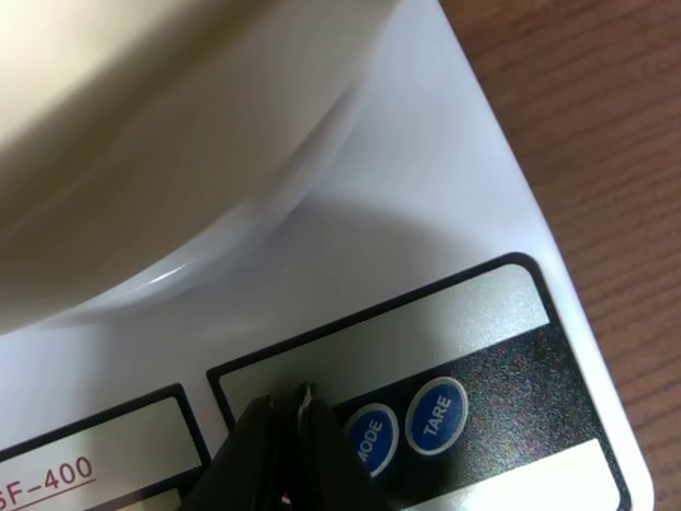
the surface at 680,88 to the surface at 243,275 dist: 113 millimeters.
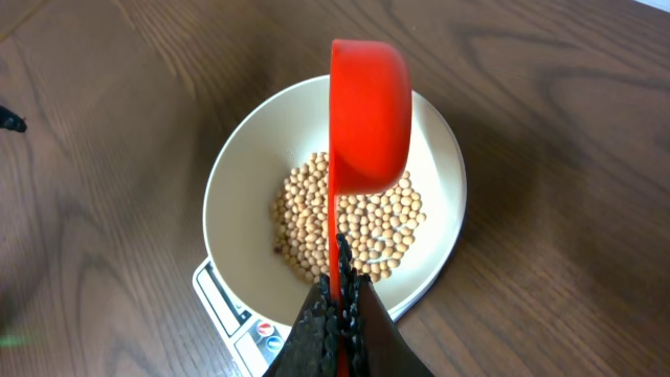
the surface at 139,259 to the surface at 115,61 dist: 333 millimeters.
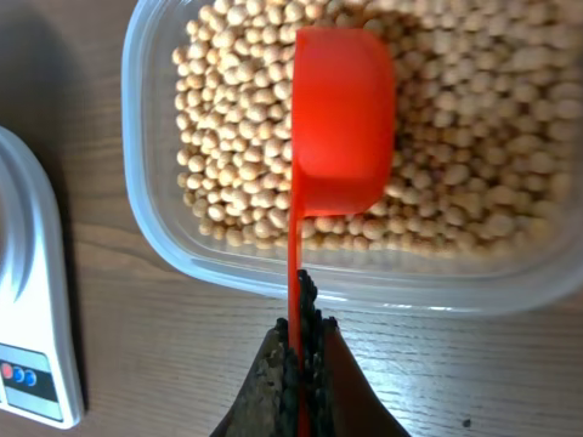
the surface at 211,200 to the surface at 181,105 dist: 41 millimeters.
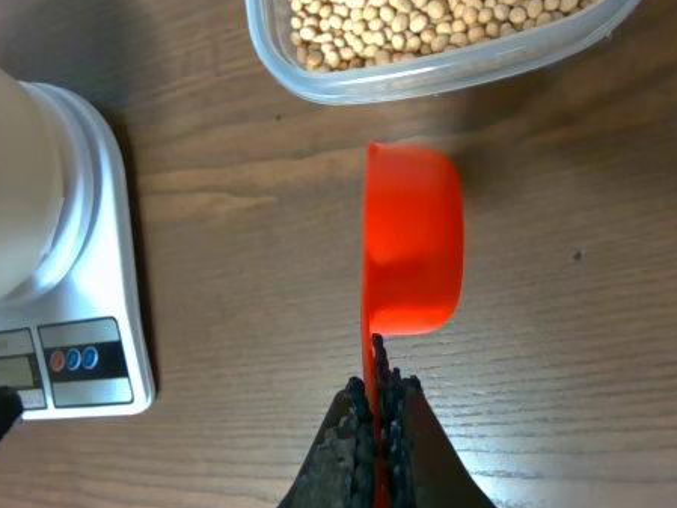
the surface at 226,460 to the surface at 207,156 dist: 185 millimeters.
